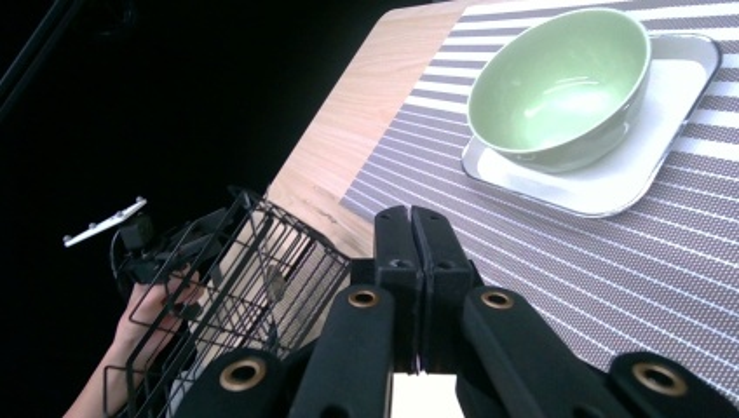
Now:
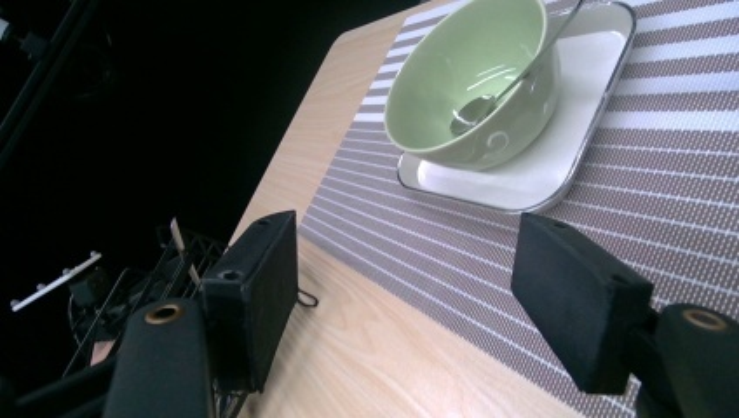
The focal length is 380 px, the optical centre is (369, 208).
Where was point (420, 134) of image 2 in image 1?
[501, 132]
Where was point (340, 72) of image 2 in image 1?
[389, 50]
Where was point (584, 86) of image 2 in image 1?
[660, 107]
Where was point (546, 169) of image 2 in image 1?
[615, 180]
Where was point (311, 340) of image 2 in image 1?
hidden
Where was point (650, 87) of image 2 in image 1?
[724, 120]
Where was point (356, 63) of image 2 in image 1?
[408, 44]
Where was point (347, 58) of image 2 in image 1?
[397, 37]
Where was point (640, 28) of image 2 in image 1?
[721, 63]
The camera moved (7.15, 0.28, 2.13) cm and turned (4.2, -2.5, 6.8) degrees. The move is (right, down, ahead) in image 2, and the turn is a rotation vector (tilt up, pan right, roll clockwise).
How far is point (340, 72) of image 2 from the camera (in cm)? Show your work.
In image 1: (389, 50)
Lens distortion: small
With the camera's turn undone = (389, 50) rotated by (-4.2, 2.5, -6.8) degrees = (388, 79)
Parallax in x = 388 - 340 = 48 px
Pixels from centre = 388 - 369 = 19 px
Depth = (focal length * move right - pixels from centre * move ahead) / parallax = (380 * 7.15 - 19 * 2.13) / 48 = (2717 - 40.47) / 48 = 2676.53 / 48 = 55.8 cm
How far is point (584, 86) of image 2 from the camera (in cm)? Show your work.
In image 1: (660, 107)
Lens distortion: small
With the camera's turn undone = (660, 107) rotated by (-4.2, 2.5, -6.8) degrees = (668, 98)
Parallax in x = 668 - 584 = 84 px
Pixels from centre = 668 - 369 = 299 px
Depth = (focal length * move right - pixels from centre * move ahead) / parallax = (380 * 7.15 - 299 * 2.13) / 84 = (2717 - 636.87) / 84 = 2080.13 / 84 = 24.8 cm
